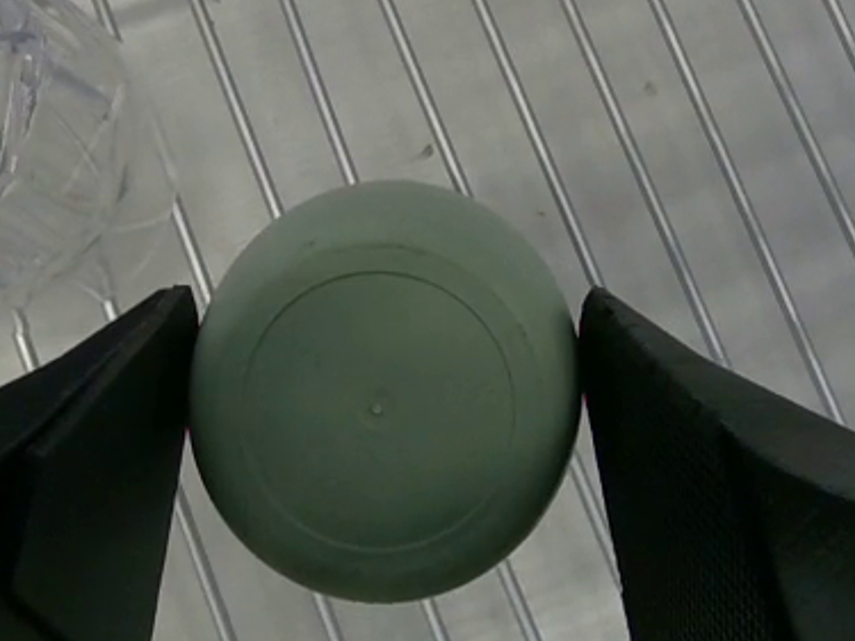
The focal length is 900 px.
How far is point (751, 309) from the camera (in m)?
0.284
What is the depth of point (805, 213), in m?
0.290
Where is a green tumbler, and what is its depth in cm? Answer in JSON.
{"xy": [386, 402], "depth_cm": 12.0}
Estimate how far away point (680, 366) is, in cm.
10.6
